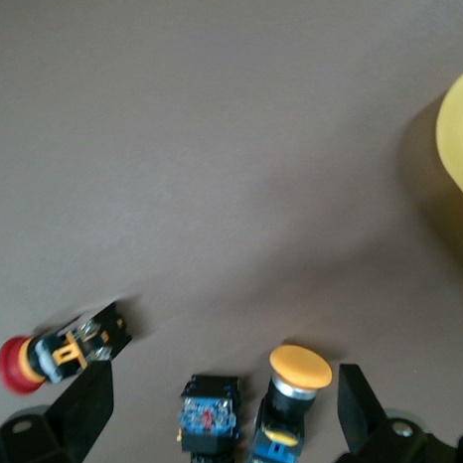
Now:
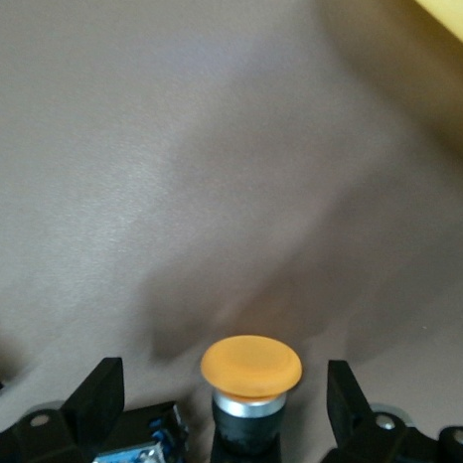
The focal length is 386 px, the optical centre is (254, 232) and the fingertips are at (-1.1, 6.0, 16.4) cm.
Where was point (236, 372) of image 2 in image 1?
[293, 368]
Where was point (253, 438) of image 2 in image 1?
[292, 411]
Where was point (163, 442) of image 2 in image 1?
[233, 400]
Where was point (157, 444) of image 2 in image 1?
[230, 399]
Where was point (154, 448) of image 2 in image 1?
[228, 401]
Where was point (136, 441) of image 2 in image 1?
[217, 394]
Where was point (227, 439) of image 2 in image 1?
[275, 408]
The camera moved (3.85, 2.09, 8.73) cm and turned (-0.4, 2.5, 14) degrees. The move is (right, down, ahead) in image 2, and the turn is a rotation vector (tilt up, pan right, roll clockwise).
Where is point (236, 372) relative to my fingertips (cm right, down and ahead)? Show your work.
In image 1: (293, 368)
Lens distortion: small
Corrected for the turn = (293, 368) rotated by (0.4, -2.5, -14) degrees = (307, 353)
Disparity in x = 307 - 236 = 71 px
Pixels from centre = 307 - 254 = 53 px
Depth = (focal length × move right - pixels from centre × move ahead) / disparity = (386 × 3.85 - 53 × 8.73) / 71 = (1486.1 - 462.69) / 71 = 1023.41 / 71 = 14.4 cm
Right of the camera = (x - centre x) × depth / focal length = (236 - 254) × 14.4 / 386 = -0.7 cm
Down from the camera = (y - centre y) × depth / focal length = (372 - 232) × 14.4 / 386 = 5.2 cm
Offset = (right, down, depth) - fingertips = (-0.7, 5.2, 14.4) - (-1.1, 6.0, 16.4) = (0.4, -0.8, -2.0) cm
Is that point where the fingertips would close? yes
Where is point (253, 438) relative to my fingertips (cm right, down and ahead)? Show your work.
In image 1: (292, 411)
Lens distortion: small
Corrected for the turn = (292, 411) rotated by (0.4, -2.5, -14) degrees = (317, 394)
Disparity in x = 317 - 253 = 64 px
Pixels from centre = 317 - 254 = 63 px
Depth = (focal length × move right - pixels from centre × move ahead) / disparity = (386 × 3.85 - 63 × 8.73) / 64 = (1486.1 - 549.99) / 64 = 936.11 / 64 = 14.6 cm
Right of the camera = (x - centre x) × depth / focal length = (253 - 254) × 14.6 / 386 = 0.0 cm
Down from the camera = (y - centre y) × depth / focal length = (438 - 232) × 14.6 / 386 = 7.8 cm
Offset = (right, down, depth) - fingertips = (0.0, 7.8, 14.6) - (-1.1, 6.0, 16.4) = (1.1, 1.8, -1.8) cm
Is that point where the fingertips would close? maybe
